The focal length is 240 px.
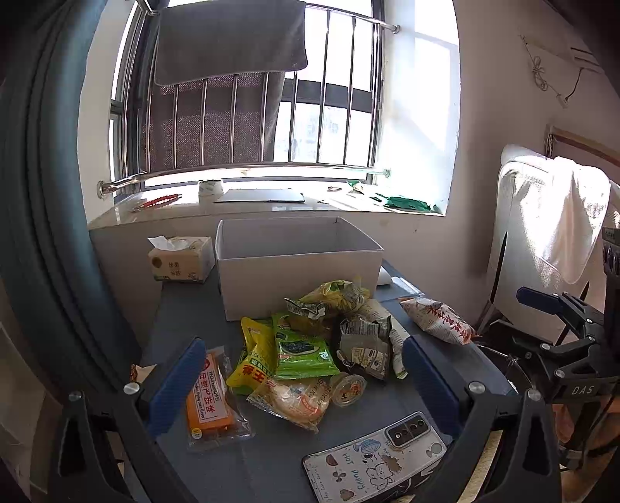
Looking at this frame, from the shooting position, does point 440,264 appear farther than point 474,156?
Yes

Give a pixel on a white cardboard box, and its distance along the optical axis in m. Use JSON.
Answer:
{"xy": [298, 267], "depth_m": 0.377}

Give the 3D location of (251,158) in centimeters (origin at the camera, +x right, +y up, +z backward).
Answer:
(-23.0, 46.5, -92.0)

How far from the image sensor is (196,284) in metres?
0.486

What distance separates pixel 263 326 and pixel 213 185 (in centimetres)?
62.0

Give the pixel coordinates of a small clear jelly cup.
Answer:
(349,389)

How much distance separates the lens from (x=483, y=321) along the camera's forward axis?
117.0cm

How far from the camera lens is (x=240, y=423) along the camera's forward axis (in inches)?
9.03

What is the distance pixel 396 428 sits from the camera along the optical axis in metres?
0.221

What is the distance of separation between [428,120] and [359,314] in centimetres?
84.5

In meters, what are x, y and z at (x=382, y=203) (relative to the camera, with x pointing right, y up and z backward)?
(0.268, 0.225, -0.779)

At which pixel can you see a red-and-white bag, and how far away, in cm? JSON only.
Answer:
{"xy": [438, 319], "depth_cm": 36.5}

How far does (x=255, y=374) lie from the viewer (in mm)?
261

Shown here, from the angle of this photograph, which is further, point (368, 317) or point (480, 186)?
point (480, 186)

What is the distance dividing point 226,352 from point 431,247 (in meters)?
0.777

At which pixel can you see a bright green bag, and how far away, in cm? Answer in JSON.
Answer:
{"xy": [302, 352], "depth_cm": 29.6}

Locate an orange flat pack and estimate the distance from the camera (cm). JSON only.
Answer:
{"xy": [209, 399], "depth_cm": 24.1}

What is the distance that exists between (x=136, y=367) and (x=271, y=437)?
0.208 metres

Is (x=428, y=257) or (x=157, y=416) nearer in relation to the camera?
(x=157, y=416)

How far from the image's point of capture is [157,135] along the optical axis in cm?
74.6

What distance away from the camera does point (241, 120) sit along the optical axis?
0.822 meters

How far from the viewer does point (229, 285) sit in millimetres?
358
